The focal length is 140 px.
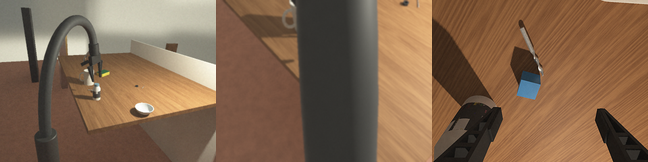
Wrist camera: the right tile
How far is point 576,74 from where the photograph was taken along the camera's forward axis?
19.6 cm

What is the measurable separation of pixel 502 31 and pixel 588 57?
110 mm

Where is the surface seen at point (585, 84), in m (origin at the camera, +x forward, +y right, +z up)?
(0.204, 0.066, -0.004)

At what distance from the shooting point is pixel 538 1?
0.151m

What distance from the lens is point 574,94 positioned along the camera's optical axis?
0.213 meters

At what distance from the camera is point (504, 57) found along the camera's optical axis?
18.2 cm

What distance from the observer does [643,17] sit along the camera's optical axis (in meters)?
0.159

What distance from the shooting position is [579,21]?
161 millimetres

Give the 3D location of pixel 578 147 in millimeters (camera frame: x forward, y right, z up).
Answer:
(278, 76, -130)

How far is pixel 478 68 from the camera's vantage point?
18.9 centimetres

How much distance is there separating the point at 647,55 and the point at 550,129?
18.6 cm

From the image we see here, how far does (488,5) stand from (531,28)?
4.9 cm

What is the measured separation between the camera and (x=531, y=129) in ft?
0.813

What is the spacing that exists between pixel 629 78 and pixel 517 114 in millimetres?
178

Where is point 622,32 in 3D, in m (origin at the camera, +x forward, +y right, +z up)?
(0.168, 0.101, 0.059)

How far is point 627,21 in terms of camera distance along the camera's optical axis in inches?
6.36
